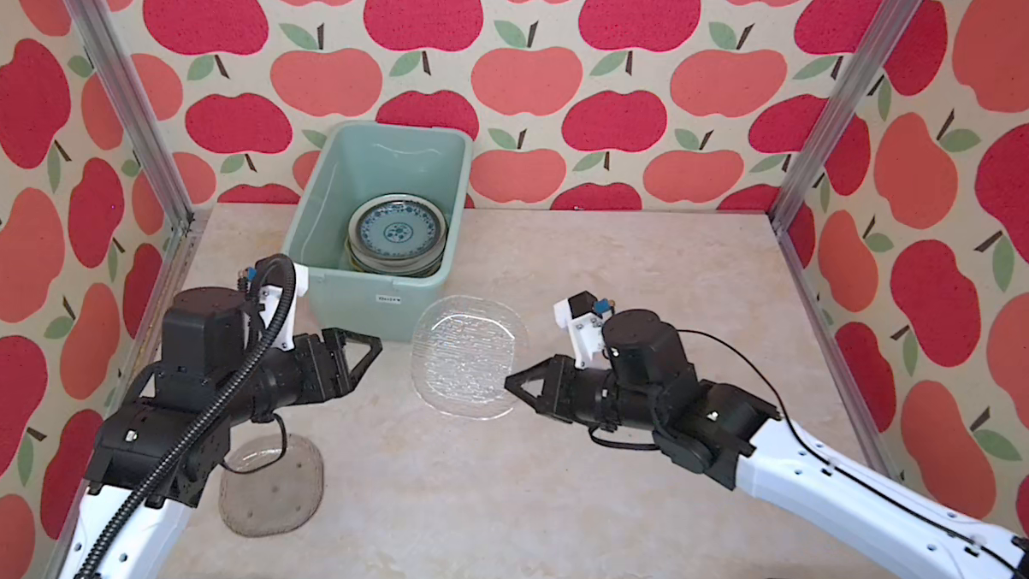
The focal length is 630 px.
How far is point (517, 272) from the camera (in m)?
1.15
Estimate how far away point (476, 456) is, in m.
0.93
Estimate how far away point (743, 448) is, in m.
0.53
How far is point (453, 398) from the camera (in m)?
0.75
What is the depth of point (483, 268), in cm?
115.8
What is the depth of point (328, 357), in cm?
60.2
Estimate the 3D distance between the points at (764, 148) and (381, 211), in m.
0.72
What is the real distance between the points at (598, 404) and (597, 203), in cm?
68.6
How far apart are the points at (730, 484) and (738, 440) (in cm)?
4.8
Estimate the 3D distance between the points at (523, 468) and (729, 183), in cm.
71.0
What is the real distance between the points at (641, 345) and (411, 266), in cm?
57.7
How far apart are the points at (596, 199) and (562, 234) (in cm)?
11.2
